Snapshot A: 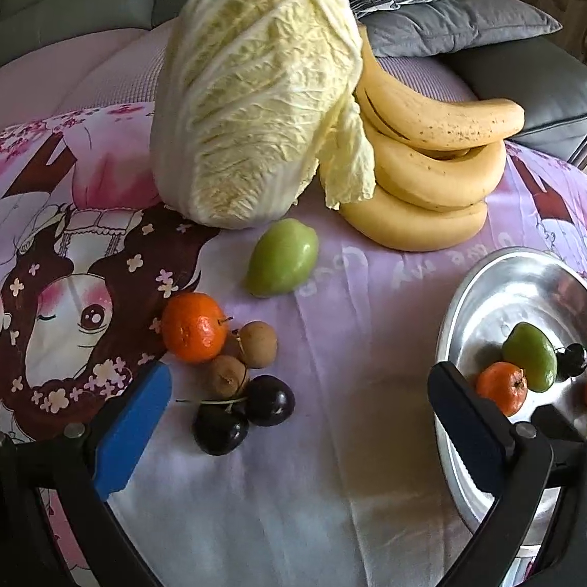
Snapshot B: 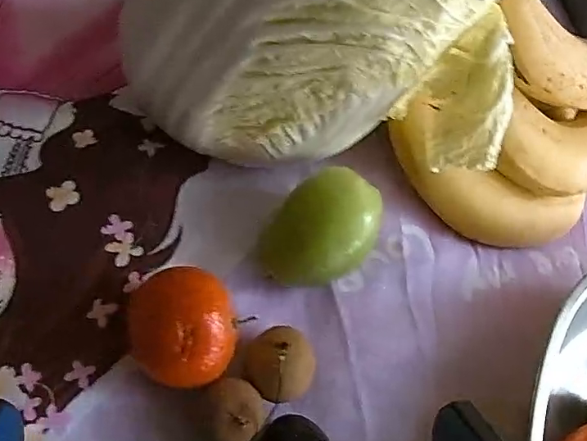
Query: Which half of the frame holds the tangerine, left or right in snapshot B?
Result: Left
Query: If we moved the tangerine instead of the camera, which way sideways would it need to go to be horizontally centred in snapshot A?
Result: Right
